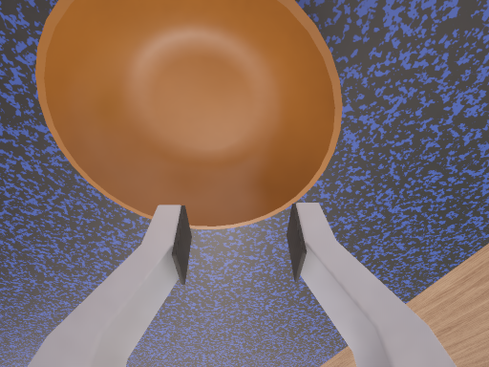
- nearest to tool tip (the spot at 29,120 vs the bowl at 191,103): The bowl.
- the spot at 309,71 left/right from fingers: 1.2 inches to the right.
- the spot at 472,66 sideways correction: 4.6 inches to the right.
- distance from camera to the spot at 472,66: 5.2 inches.
